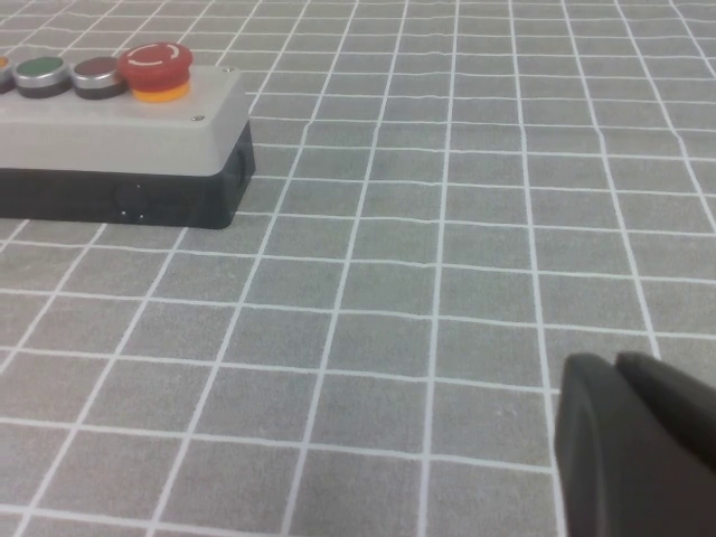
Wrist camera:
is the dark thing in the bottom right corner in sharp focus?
no, it's blurry
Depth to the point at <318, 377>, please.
Estimated at 11.6 inches.
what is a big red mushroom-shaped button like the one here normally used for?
stopping a machine in an emergency
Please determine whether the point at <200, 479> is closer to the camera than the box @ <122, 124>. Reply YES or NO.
YES
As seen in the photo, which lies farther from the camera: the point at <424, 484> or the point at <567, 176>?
The point at <567, 176>.
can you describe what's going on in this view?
a grey and black control box with a row of push buttons, including a big red one, sits at the upper left on a grey surface marked with a white grid. most of the surface is empty. a dark, blurry part pokes in at the lower right, probably part of the gripper.
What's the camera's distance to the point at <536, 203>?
15.3 inches from the camera.
